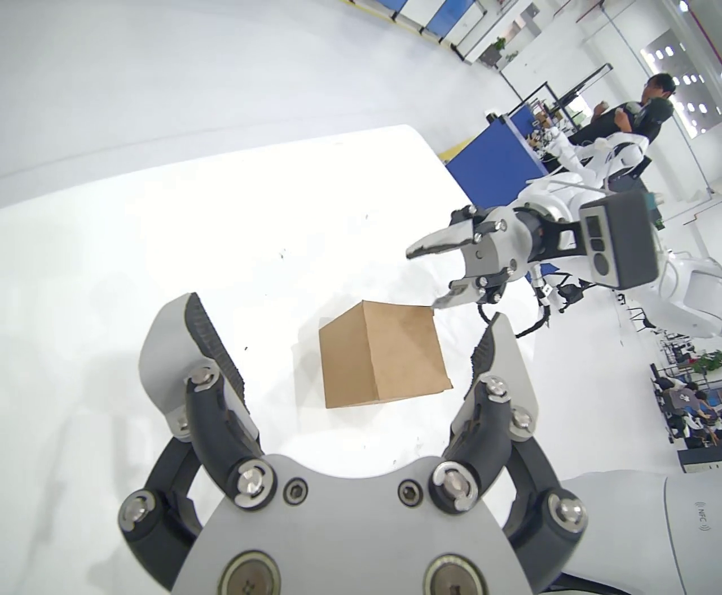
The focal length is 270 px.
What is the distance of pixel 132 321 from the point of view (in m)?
0.20

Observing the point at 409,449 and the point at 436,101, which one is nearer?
the point at 409,449

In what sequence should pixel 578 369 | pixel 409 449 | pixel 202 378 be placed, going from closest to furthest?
pixel 202 378
pixel 409 449
pixel 578 369

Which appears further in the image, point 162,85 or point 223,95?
point 223,95

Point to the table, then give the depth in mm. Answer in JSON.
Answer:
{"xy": [169, 225], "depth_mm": 239}

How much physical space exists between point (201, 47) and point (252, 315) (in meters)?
1.93

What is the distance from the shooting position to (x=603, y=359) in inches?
136.94

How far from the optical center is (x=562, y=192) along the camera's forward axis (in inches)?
11.43

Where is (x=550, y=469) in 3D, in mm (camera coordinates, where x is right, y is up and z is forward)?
(56, -46, 72)

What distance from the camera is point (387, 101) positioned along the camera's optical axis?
8.173 feet

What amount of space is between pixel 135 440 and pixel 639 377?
6.98 metres

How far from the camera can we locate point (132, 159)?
92.9 centimetres

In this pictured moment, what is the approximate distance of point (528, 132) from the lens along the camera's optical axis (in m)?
2.41

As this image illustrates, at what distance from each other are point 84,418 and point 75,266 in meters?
0.11

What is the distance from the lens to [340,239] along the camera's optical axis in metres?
0.36

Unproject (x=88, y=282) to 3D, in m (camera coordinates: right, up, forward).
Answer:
(-0.193, 0.017, 0.188)

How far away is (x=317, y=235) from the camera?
13.51 inches

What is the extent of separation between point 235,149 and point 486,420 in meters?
1.49

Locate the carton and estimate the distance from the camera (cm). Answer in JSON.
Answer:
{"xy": [383, 355], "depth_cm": 22.1}
